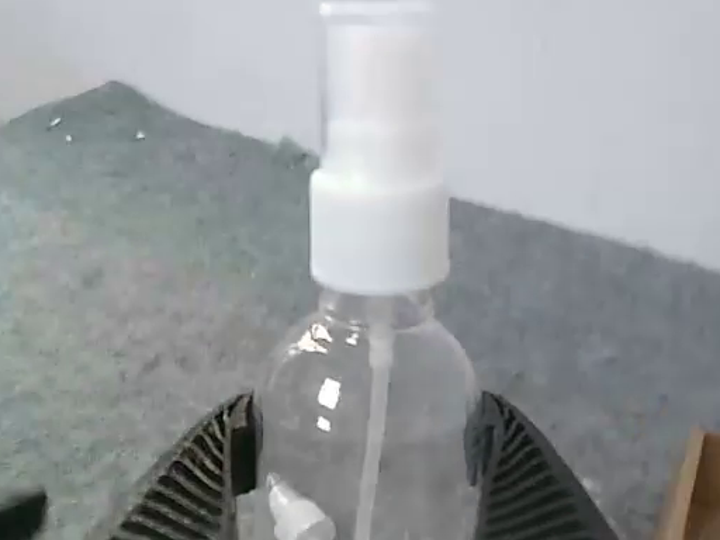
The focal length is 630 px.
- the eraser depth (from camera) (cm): no eraser visible
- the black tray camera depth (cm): not in the image
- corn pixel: no corn in this image
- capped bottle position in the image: (369, 367)
